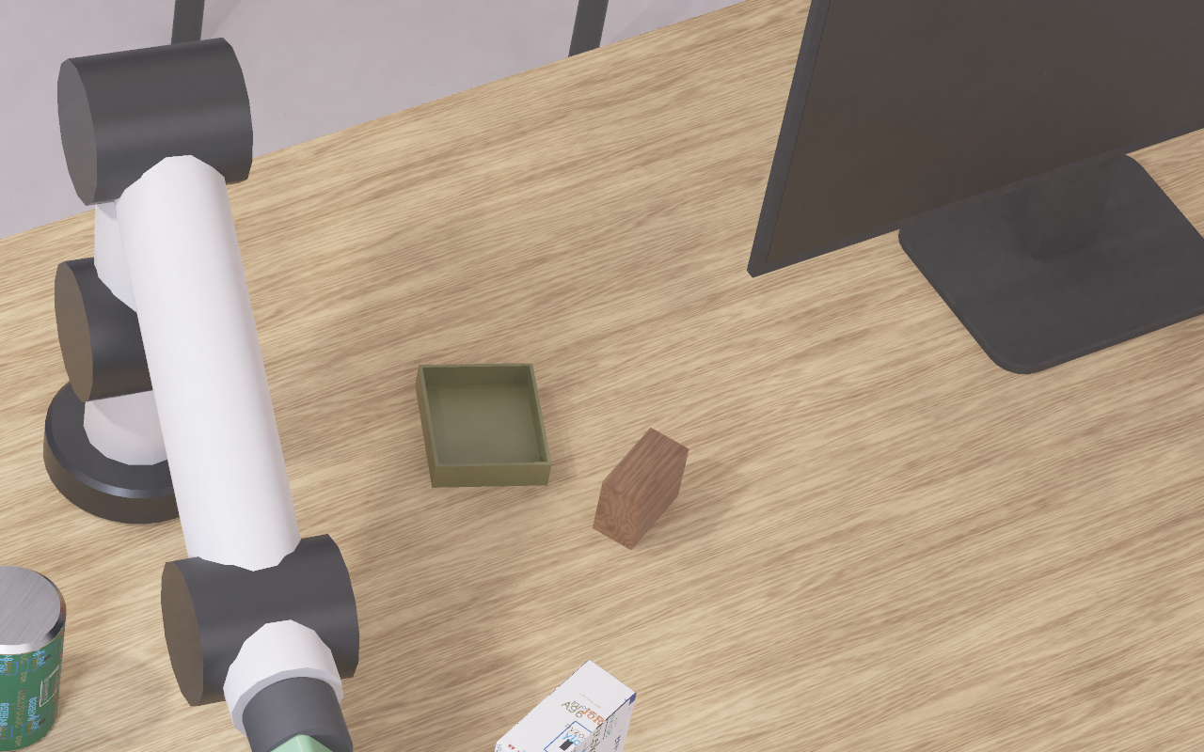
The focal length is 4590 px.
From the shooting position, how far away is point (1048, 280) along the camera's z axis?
11.222 ft

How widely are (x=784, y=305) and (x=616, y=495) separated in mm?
278

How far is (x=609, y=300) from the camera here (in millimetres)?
3356

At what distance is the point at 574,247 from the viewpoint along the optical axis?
3387mm

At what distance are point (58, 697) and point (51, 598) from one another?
0.363 feet

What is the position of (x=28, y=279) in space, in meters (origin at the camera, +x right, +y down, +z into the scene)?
(-0.410, -0.069, 3.287)

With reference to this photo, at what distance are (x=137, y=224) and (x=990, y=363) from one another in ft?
2.373

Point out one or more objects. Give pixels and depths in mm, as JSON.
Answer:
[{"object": "tray", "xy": [483, 425], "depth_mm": 3251}]

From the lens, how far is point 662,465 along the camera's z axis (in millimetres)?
3185

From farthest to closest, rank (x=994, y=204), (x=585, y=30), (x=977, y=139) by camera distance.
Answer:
(x=585, y=30), (x=994, y=204), (x=977, y=139)

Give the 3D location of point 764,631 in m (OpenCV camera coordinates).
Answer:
(0.112, 0.176, 3.163)

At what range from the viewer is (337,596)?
9.609 ft

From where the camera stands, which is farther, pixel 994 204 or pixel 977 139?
pixel 994 204

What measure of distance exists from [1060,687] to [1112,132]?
17.04 inches

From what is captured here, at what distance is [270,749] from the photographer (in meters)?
2.870

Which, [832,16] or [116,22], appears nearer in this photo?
[832,16]

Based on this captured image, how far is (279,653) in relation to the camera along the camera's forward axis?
2897 millimetres

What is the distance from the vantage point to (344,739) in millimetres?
2884
